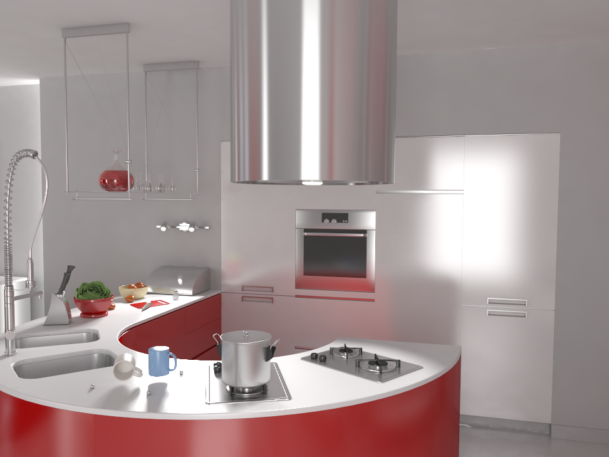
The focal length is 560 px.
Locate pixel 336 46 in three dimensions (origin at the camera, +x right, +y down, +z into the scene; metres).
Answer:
(0.11, -0.61, 1.87)

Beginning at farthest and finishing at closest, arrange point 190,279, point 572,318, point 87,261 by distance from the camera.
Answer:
point 87,261
point 190,279
point 572,318

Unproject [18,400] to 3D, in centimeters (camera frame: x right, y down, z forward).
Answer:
(-104, 63, 201)

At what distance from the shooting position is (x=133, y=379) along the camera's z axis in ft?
7.10

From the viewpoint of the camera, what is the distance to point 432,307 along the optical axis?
154 inches

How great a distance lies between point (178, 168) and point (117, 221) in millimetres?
700

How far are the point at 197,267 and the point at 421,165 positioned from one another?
73.5 inches

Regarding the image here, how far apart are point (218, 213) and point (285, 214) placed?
0.54 meters

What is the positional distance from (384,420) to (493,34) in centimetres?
249

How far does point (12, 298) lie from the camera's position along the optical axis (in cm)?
248

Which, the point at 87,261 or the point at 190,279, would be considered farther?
the point at 87,261

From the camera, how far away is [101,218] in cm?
458

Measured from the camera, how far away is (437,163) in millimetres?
3856

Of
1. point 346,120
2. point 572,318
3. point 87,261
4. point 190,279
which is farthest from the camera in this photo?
point 87,261

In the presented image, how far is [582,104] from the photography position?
11.8 ft

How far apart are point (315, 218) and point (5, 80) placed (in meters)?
3.00

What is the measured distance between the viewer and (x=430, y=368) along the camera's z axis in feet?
7.64

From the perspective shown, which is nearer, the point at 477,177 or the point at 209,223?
the point at 477,177

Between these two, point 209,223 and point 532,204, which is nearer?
point 532,204

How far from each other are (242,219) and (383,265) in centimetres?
113

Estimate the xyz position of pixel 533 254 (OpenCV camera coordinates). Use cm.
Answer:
(153, 17, 372)

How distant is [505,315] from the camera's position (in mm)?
3795

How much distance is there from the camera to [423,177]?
3886mm
